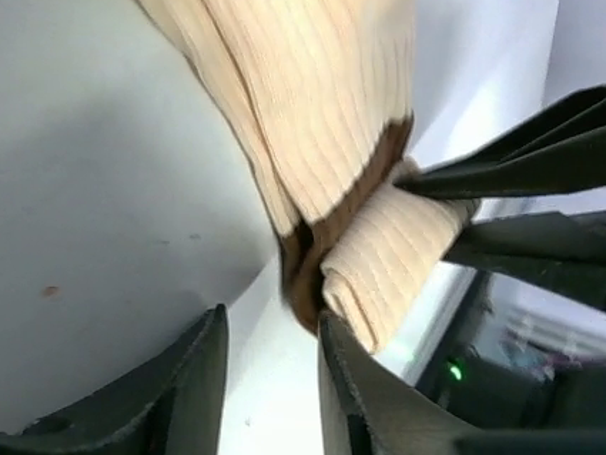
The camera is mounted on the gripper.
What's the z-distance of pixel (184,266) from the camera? roughly 0.133 m
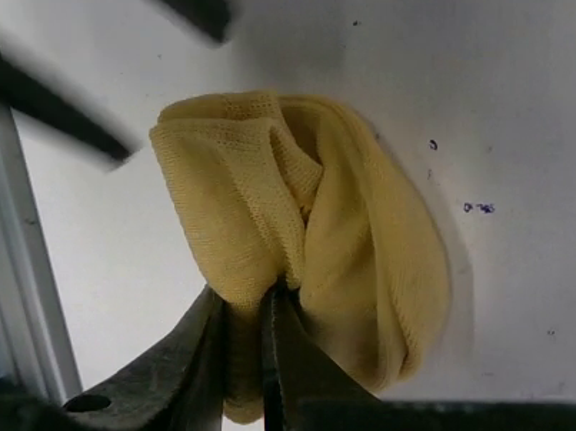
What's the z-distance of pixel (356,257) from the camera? roughly 0.122 m
